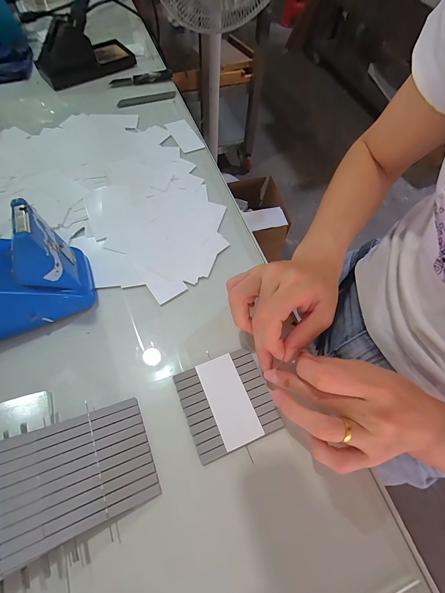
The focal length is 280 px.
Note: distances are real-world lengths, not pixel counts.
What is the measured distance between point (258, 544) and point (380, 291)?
0.951ft

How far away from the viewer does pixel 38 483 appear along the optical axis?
0.20m

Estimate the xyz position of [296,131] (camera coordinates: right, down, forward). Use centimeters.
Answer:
(48.9, -109.1, 183.3)

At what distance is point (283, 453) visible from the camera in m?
0.24

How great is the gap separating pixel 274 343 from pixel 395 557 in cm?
17.9

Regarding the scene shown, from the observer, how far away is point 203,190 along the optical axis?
377 mm

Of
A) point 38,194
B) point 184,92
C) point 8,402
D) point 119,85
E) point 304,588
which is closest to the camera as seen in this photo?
point 304,588

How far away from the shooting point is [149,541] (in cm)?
20.5

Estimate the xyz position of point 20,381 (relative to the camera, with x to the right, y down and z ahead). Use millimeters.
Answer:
(-185, 78, 255)

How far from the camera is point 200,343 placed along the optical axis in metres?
0.28

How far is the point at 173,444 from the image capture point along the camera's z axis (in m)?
0.23

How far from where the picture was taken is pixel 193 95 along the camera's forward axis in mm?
1154

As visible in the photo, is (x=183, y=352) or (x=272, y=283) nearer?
(x=272, y=283)

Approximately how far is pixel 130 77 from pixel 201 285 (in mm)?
446

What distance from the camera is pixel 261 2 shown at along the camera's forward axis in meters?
0.80

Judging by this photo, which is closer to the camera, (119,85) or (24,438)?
(24,438)

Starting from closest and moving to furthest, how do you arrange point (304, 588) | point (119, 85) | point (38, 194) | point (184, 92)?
point (304, 588) < point (38, 194) < point (119, 85) < point (184, 92)

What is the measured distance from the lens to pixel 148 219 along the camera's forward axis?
341 millimetres

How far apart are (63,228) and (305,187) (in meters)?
1.55

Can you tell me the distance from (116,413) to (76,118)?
443 millimetres

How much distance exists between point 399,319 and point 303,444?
18.7cm

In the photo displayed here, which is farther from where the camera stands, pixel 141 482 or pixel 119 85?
pixel 119 85

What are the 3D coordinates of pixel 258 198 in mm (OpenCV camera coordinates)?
(158, -436, 1228)
